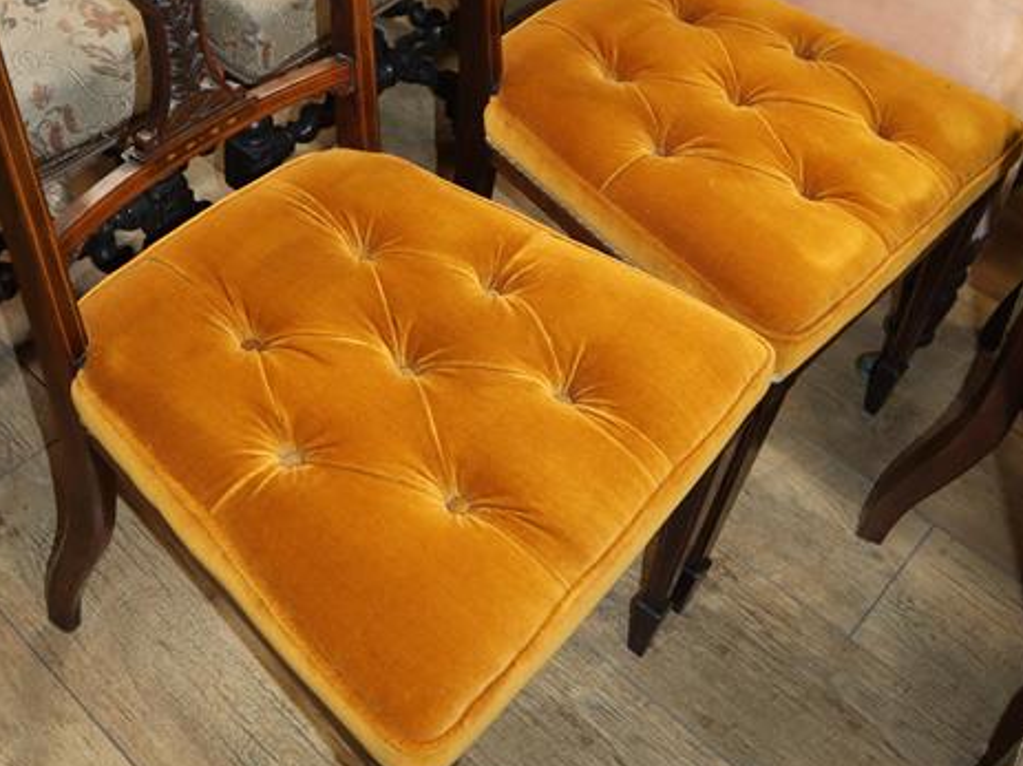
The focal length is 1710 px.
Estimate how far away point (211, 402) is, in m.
1.254
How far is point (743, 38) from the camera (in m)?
1.602
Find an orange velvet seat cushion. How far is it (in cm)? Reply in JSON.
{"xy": [405, 429], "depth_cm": 123.6}
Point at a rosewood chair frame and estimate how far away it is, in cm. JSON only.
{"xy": [184, 62], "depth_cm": 131.4}
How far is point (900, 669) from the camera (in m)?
1.582
